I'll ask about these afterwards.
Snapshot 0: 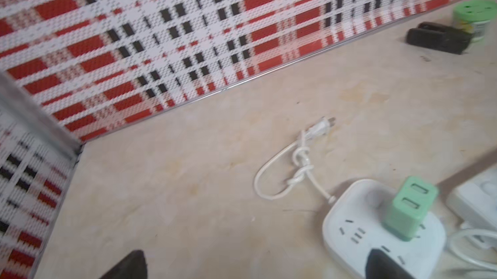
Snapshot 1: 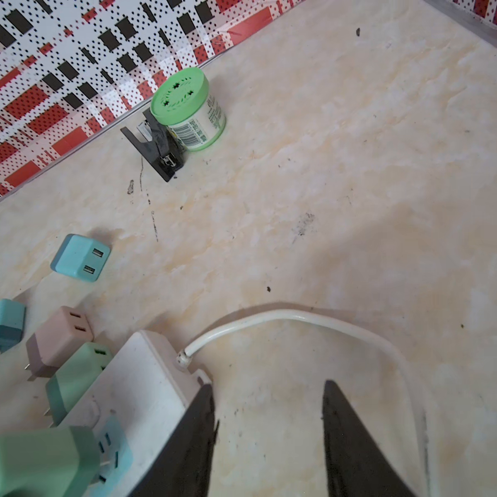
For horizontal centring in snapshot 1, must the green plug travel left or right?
Right.

